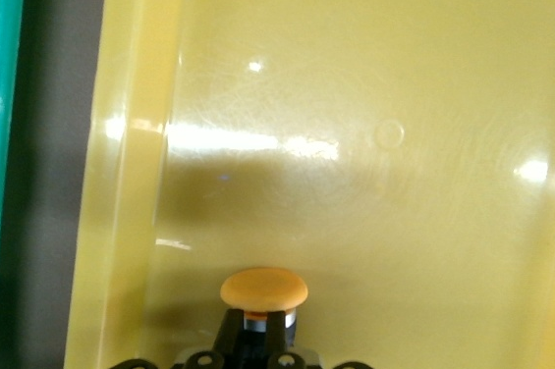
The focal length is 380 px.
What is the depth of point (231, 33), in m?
0.178
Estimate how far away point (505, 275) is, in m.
0.207
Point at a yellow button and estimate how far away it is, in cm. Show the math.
Pixel: (262, 291)
Edges: (220, 290), (307, 290)
Size in pixels = 307 - 220 = 87 px
Real size ≈ 3.8 cm
Depth = focal length · real size / size in pixels = 380 · 3.8 / 87 = 16.6 cm
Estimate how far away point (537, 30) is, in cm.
19.8
